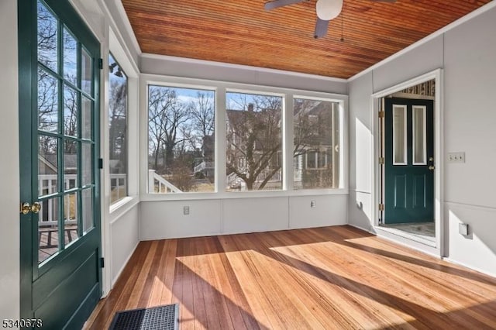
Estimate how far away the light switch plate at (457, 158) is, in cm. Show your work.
Edges: (447, 157), (465, 157)
Physical span ≈ 20.2 cm
Apparent span = 465 − 447 = 18 px
Focal length ≈ 230 px
Depth = focal length × physical span ÷ apparent span = 230 × 20.2 ÷ 18 = 258.1 cm
